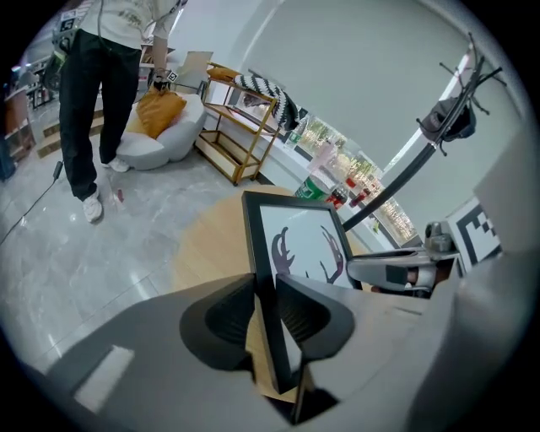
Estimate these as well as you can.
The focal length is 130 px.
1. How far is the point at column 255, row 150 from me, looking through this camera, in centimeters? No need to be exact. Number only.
110
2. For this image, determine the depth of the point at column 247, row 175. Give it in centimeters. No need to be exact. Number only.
113
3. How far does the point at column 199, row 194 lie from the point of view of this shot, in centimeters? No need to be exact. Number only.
81
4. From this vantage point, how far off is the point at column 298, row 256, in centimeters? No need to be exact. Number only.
14
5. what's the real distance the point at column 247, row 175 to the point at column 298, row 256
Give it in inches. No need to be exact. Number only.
43
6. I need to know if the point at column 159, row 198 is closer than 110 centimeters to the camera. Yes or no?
yes
